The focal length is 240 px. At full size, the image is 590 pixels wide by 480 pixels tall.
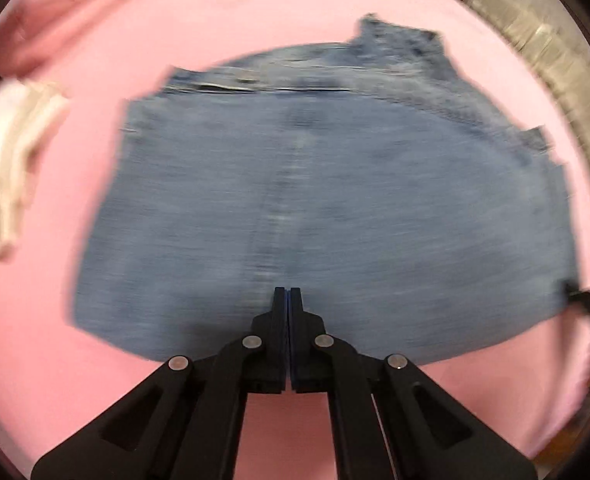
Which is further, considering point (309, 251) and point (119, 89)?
point (119, 89)

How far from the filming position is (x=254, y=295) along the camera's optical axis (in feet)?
0.45

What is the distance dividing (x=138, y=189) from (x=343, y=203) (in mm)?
159

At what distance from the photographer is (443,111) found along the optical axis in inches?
7.07

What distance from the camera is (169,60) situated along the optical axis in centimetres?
21.9

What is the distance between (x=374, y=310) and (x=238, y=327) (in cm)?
8.1

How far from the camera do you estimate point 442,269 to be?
0.459ft

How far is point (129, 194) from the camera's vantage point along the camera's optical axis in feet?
0.53

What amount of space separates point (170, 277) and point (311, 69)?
22.0cm

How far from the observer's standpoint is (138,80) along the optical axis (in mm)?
209

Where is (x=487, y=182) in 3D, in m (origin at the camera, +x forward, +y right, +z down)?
(0.161, 0.173, -0.050)

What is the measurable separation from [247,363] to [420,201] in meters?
0.15

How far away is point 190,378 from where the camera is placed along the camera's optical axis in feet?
0.20

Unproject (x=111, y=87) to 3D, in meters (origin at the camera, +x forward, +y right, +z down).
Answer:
(0.210, -0.253, -0.211)

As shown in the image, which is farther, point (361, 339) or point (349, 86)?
point (349, 86)

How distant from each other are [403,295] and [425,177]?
0.09m

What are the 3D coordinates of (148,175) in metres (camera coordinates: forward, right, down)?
(0.166, -0.119, -0.052)

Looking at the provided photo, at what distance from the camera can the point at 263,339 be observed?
8.3 centimetres

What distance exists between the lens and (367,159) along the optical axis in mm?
161

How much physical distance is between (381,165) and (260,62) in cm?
16.6
